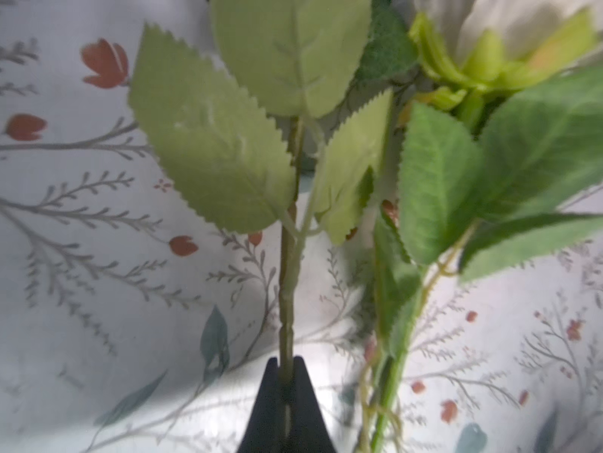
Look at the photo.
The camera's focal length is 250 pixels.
the spot at (214, 342) depth from viewpoint (centimetres): 9.9
estimated depth of the spot at (20, 54) (centimetres): 7.7
nearer item, the spot at (372, 301) vs the spot at (83, 107): spot at (83, 107)
the spot at (175, 427) camera range (centimetres): 9.6
the spot at (177, 422) depth from viewpoint (centimetres): 9.6
distance the spot at (372, 301) to the spot at (175, 427) (centimetres): 9.5
the spot at (48, 169) camera range (centimetres): 8.0
